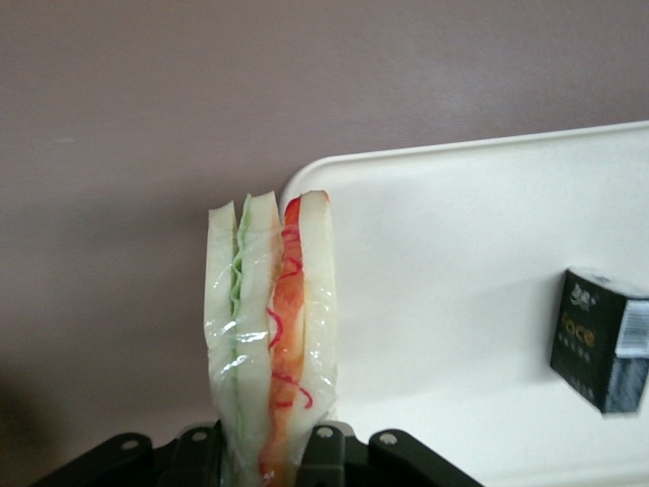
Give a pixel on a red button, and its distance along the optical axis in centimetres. I can't tell, because I don't see any red button.
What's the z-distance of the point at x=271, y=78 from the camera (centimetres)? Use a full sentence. By my estimate, the point at x=271, y=78 is 22.7 centimeters from the camera.
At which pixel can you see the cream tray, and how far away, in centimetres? x=455, y=254, 24.8 centimeters
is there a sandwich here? yes
